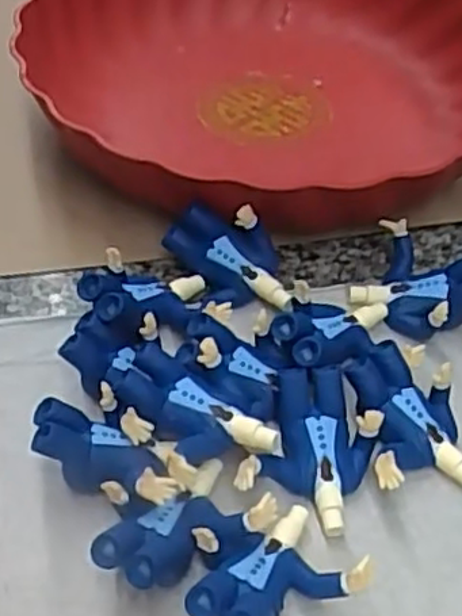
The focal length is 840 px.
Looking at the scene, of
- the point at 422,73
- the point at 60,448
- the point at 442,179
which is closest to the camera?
the point at 60,448

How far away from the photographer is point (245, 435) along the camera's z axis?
280 millimetres

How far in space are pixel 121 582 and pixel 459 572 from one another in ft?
0.36

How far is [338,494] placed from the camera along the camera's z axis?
0.28m

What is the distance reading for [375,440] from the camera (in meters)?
0.30

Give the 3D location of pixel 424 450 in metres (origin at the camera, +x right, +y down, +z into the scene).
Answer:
(0.068, 0.050, 0.297)

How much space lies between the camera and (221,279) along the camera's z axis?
1.132 ft

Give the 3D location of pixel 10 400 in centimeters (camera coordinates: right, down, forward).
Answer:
(-8.2, 3.4, 31.0)

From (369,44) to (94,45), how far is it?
0.16 meters

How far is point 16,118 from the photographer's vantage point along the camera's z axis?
3.289 feet

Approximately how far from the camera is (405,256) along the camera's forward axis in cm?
35.6

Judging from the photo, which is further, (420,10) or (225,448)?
(420,10)

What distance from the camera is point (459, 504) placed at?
0.29m

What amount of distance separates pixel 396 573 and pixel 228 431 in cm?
7.1

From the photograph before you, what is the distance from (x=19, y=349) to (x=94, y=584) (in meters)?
0.10

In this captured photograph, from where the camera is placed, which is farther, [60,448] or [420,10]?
[420,10]

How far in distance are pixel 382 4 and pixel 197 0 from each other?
107 mm

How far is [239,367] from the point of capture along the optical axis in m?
0.31

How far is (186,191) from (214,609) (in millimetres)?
163

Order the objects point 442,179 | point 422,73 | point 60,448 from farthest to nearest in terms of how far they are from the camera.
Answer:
1. point 422,73
2. point 442,179
3. point 60,448

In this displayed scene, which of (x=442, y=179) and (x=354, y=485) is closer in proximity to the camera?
(x=354, y=485)

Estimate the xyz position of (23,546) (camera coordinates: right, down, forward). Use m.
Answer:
(-0.069, 0.079, 0.275)

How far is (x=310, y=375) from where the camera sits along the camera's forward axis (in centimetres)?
29.8
